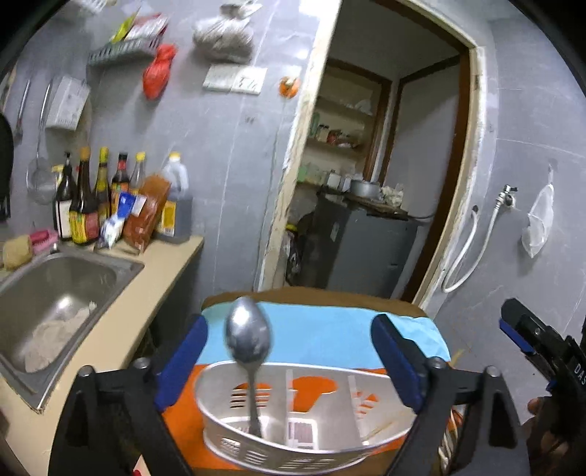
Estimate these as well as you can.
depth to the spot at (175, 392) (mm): 66
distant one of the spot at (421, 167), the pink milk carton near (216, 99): pink milk carton not visible
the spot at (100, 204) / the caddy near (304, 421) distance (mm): 727
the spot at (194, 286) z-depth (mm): 752
